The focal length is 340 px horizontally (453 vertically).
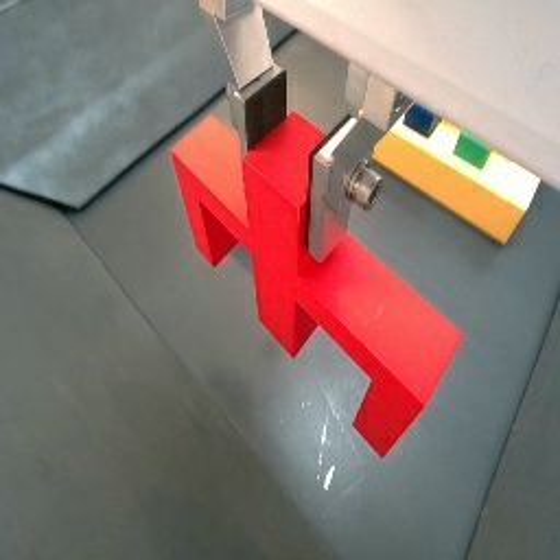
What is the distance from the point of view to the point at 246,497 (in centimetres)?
29.2

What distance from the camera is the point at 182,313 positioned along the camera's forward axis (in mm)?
414

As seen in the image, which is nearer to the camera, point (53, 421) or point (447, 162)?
point (53, 421)

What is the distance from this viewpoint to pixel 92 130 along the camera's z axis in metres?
0.49

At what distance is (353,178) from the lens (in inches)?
4.73

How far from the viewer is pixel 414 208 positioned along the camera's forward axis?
18.63 inches

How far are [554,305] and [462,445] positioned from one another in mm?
189

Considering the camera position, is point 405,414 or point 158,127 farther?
point 158,127

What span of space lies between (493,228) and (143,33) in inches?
21.69

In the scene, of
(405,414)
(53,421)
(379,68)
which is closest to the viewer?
(379,68)

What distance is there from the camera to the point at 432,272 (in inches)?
16.89

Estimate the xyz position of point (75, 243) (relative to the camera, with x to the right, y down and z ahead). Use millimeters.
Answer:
(-255, -35, 435)

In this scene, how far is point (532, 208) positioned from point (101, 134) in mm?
619

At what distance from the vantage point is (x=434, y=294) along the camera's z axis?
41.6 cm

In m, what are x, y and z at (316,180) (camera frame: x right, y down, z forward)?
(0.015, -0.026, 0.120)

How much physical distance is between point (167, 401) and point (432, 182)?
39.5cm

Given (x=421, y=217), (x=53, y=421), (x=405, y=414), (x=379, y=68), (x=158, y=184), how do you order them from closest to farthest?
1. (x=379, y=68)
2. (x=405, y=414)
3. (x=53, y=421)
4. (x=421, y=217)
5. (x=158, y=184)

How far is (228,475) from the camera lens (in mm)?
299

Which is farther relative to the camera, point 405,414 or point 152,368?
point 152,368

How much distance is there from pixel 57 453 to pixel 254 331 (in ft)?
0.70

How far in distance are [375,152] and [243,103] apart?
0.42m

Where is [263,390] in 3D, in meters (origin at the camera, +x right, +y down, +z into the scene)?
(-0.011, 0.090, 0.371)

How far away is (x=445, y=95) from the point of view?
65mm
